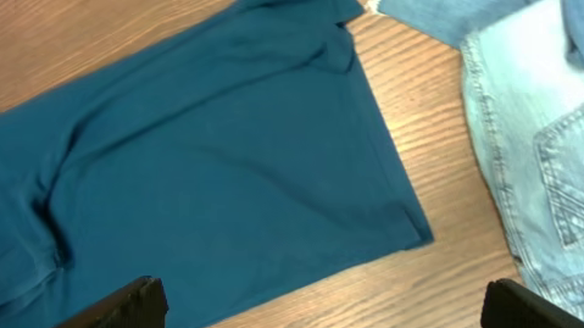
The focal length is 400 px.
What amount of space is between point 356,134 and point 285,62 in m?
0.11

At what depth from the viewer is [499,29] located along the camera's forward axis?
0.36 meters

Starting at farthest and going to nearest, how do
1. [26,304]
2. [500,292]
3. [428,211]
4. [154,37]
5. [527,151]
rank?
[26,304]
[154,37]
[428,211]
[527,151]
[500,292]

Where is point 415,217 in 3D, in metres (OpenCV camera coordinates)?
(0.131, 0.057, 0.414)

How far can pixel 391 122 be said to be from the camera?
16.58 inches

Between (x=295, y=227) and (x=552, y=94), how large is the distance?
0.30m

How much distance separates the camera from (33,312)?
53.4 cm

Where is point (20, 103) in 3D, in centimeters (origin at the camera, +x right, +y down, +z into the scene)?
(-35.6, -8.1, 54.3)

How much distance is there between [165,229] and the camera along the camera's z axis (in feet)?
1.60

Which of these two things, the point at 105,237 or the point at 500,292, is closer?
the point at 500,292

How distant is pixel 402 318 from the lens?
41.8cm

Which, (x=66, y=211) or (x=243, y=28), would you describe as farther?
(x=66, y=211)

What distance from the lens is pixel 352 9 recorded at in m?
0.43

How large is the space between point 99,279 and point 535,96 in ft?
1.76

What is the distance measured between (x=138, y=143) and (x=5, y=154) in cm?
19.3

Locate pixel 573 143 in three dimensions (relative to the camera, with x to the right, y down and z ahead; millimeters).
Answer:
(268, -20, 353)

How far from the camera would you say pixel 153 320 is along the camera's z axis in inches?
3.64

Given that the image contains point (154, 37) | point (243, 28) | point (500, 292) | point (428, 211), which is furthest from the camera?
point (154, 37)

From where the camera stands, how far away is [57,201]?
0.53 metres

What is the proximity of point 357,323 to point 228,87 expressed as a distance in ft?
0.99

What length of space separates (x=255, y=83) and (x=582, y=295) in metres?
0.40

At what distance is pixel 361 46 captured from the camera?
1.412 ft

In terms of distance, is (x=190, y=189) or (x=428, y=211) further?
(x=190, y=189)
